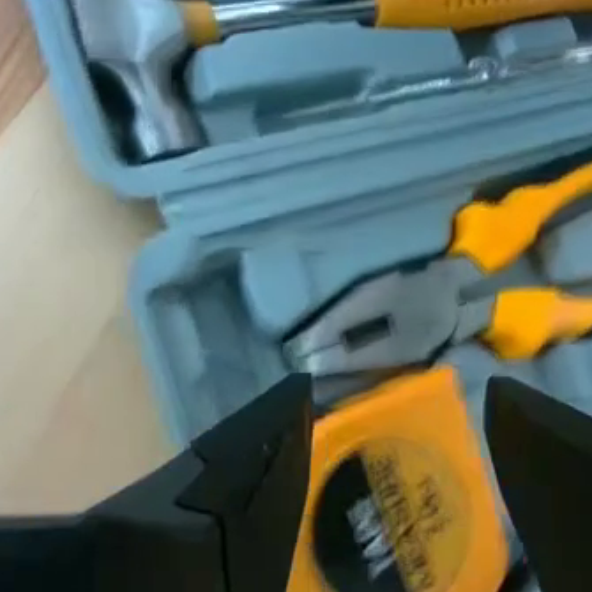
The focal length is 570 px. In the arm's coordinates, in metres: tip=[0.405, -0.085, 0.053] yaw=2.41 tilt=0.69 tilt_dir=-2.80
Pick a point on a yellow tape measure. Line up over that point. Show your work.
Yellow tape measure: pixel (394, 504)
Spot straight below the gripper: (379, 405)
Offset right in the picture ≈ 0.005 m
Offset up in the picture ≈ -0.020 m
Picture right, in the arm's axes = (cos(yaw), sin(yaw)) = (cos(2.41), sin(2.41)) = (-0.744, 0.668)
Picture up, in the arm's axes = (-sin(yaw), cos(yaw)) = (-0.668, -0.744)
Move = offset right × picture right + offset up × picture up = 0.005 × (-0.744, 0.668) + (-0.020) × (-0.668, -0.744) = (0.010, 0.018) m
Goal = tip + move = (0.405, -0.085) + (0.010, 0.018) = (0.415, -0.067) m
Length of the move = √(0.010² + 0.018²) = 0.021 m
Lined up already (within 0.02 m)? 0.021 ≥ 0.02, so no
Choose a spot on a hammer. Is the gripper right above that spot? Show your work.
Hammer: pixel (251, 18)
Spot straight below the gripper: (379, 405)
Offset right in the picture ≈ -0.030 m
Offset up in the picture ≈ 0.097 m
Picture right, in the arm's axes = (cos(yaw), sin(yaw)) = (cos(2.41), sin(2.41)) = (-0.744, 0.668)
Picture up, in the arm's axes = (-sin(yaw), cos(yaw)) = (-0.668, -0.744)
Move = offset right × picture right + offset up × picture up = -0.030 × (-0.744, 0.668) + 0.097 × (-0.668, -0.744) = (-0.042, -0.092) m
Goal = tip + move = (0.405, -0.085) + (-0.042, -0.092) = (0.363, -0.177) m
Length of the move = √((-0.042)² + (-0.092)²) = 0.101 m
Lined up (within 0.02 m)? 0.101 ≥ 0.02, so no
